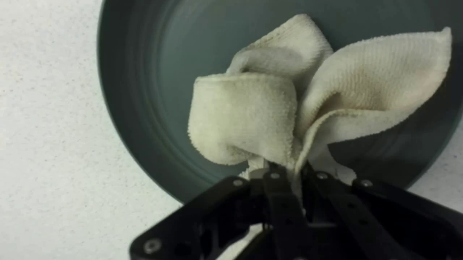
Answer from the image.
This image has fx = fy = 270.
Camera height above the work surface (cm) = 22
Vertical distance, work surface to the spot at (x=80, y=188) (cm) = 0
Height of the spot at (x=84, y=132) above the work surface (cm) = 0
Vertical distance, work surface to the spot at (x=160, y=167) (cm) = 3
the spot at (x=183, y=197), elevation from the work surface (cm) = 3
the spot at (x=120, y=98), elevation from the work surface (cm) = 3
